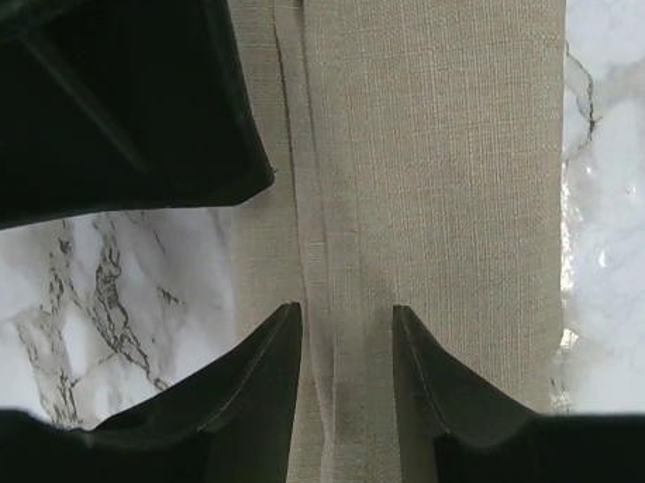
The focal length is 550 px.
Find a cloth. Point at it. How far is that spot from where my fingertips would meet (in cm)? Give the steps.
Where the fingertips would meet: at (346, 318), depth ≈ 14.9 cm
Cloth: at (399, 27), depth ≈ 14.5 cm
Forward = object depth − fingertip depth = 14.5 − 14.9 = -0.4 cm
Right of the fingertips ≈ 1.4 cm
Down from the fingertips ≈ -7.7 cm
Straight-line distance = √(forward² + right² + down²) = √((-0.4)² + 1.4² + (-7.7)²) = 7.8 cm
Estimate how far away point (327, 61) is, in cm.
14.6
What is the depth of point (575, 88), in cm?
16.5
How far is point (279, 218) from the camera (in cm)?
17.0
